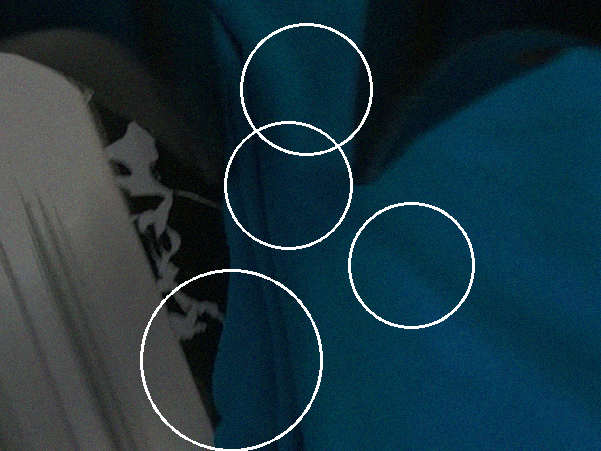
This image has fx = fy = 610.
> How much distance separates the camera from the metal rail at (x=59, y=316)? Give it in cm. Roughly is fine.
16
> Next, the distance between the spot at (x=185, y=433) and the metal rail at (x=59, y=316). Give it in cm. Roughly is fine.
5
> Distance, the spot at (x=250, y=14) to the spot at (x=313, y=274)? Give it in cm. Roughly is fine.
7
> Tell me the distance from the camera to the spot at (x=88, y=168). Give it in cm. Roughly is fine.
17
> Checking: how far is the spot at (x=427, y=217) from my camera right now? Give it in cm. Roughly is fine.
16
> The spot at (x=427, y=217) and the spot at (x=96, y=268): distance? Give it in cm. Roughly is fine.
9
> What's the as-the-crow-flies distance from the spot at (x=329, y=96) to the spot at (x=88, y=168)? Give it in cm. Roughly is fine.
7
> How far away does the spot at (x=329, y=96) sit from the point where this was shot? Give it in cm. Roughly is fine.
16
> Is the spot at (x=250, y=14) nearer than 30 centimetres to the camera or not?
Yep.
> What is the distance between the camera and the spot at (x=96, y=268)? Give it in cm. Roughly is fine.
17
